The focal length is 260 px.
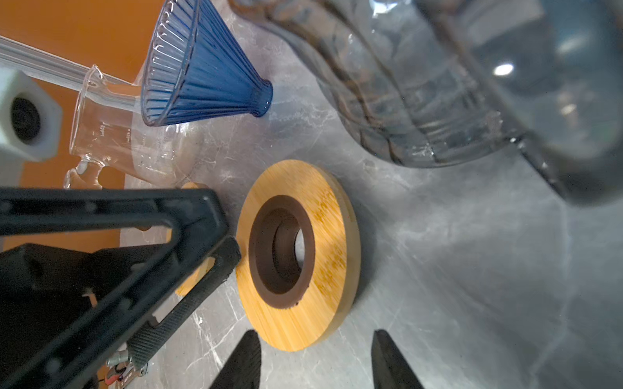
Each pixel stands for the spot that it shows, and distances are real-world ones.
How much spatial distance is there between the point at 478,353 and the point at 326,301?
64mm

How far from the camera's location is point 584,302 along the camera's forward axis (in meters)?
0.083

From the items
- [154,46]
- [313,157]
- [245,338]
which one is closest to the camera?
[245,338]

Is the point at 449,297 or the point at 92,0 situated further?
the point at 92,0

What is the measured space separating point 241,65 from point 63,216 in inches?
6.05

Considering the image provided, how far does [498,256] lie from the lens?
0.101 meters

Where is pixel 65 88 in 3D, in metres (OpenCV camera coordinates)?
(-0.571, -0.230, 0.629)

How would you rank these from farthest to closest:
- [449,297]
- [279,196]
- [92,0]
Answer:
[92,0] → [279,196] → [449,297]

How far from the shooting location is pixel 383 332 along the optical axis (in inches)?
3.50

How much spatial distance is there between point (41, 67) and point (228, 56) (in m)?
0.703

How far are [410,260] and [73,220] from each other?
0.124 meters

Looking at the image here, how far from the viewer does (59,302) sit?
12.8 cm

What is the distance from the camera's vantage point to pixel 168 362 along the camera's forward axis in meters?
0.319

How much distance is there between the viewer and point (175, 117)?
0.569ft

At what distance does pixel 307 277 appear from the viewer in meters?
0.136

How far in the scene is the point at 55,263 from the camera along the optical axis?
0.125 metres

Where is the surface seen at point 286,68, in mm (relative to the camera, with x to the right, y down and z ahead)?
(-20, -96, 215)

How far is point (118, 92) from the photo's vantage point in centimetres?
28.6

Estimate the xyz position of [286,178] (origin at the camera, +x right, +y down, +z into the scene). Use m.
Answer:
(-0.015, -0.009, 0.157)

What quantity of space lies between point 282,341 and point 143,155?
0.274 meters

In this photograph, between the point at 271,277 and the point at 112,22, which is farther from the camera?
the point at 112,22

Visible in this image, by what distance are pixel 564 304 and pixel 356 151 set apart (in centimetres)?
10.8
